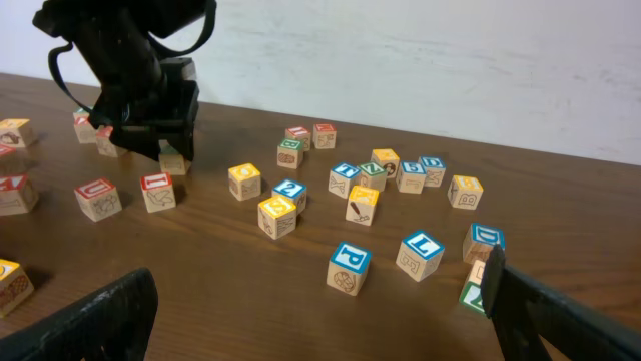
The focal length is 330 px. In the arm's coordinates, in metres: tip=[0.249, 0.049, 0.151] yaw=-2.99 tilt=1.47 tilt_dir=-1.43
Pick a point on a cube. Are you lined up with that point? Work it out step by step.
Cube: at (348, 267)
Where the gripper would land if lowered vertically: below the image
Offset right in the image ≈ 0.032 m
Offset up in the image ≈ 0.139 m
Image right, in the arm's axes = (cos(yaw), sin(yaw)) = (cos(-2.99), sin(-2.99)) = (-0.989, -0.151)
Image up, in the arm's axes = (-sin(yaw), cos(yaw)) = (0.151, -0.989)
Move = offset right · image right + offset up · image up = 0.032 · (-0.989, -0.151) + 0.139 · (0.151, -0.989) = (-0.011, -0.142) m
Goal = tip + move = (0.249, 0.049) + (-0.011, -0.142) = (0.238, -0.093) m
Length of the move = √((-0.011)² + (-0.142)²) = 0.142 m
Lined up (within 0.02 m)? 0.142 ≥ 0.02, so no
